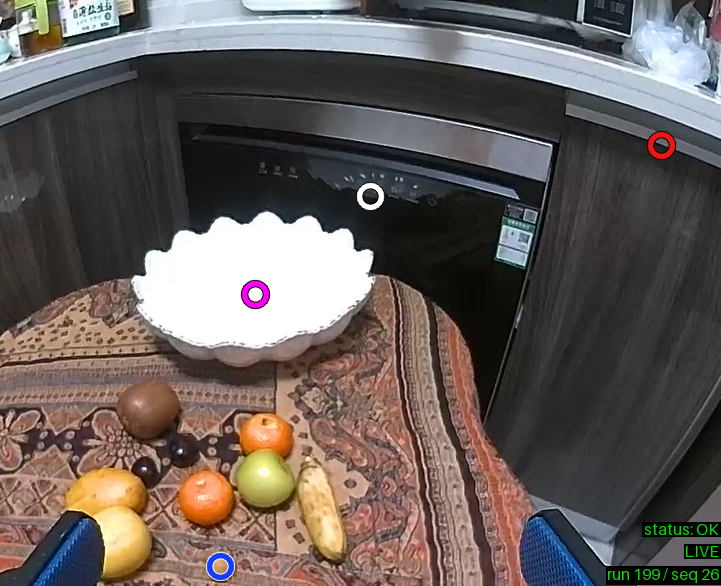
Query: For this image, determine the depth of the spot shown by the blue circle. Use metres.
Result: 0.329m
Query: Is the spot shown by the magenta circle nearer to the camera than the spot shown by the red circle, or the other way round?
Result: the spot shown by the red circle
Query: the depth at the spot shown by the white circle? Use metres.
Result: 0.714m
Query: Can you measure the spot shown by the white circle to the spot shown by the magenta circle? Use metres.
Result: 0.216m
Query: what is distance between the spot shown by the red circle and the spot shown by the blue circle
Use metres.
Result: 0.616m
